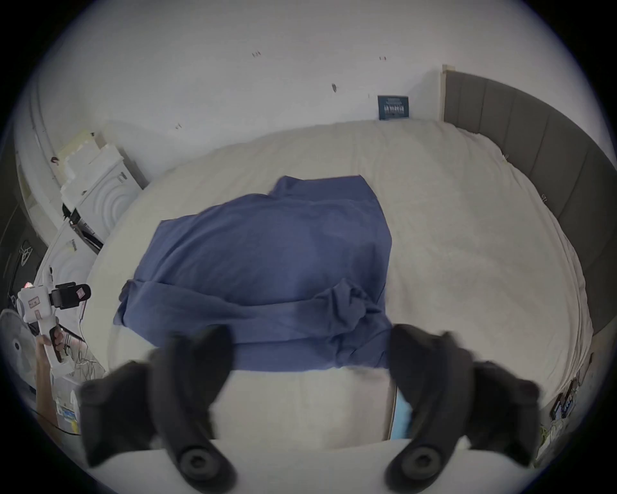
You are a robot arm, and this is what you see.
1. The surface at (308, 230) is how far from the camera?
32.1 cm
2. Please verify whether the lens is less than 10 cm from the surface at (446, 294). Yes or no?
no
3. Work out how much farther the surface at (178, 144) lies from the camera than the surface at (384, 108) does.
17.1 cm
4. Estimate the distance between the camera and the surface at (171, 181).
77.6 cm
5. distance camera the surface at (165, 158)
97.7 cm
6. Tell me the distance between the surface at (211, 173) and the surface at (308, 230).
57.0 cm
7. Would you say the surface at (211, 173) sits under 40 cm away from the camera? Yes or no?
no
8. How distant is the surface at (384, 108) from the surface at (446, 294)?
99.3 cm
